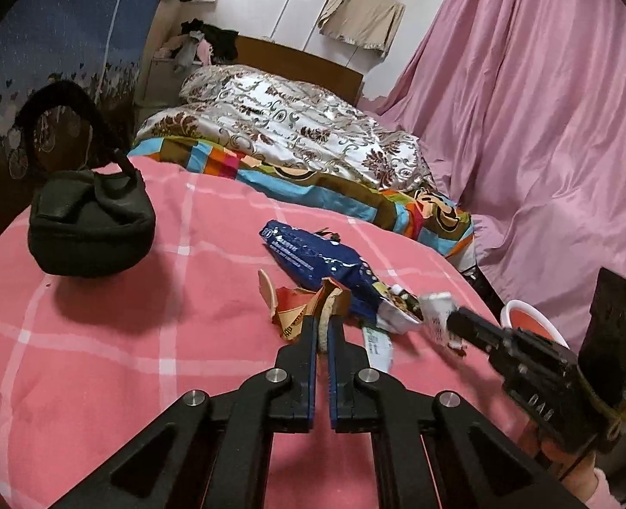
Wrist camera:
Query: Depth estimate for pixel x=281, y=210, please. Tell me briefly.
Result: Measured from the camera, pixel x=281, y=210 is 12.1 inches away.
Query: Depth estimate for pixel x=245, y=454, please. Tell me briefly.
Result: Measured from the camera, pixel x=245, y=454 is 1.8 inches away.
Query: Depth estimate for pixel x=111, y=349, please. Tell me briefly.
Result: Measured from the camera, pixel x=111, y=349 is 4.2 inches away.
Query: Depth estimate for pixel x=460, y=207, please. Tell me briefly.
Result: Measured from the camera, pixel x=460, y=207 is 46.9 inches away.
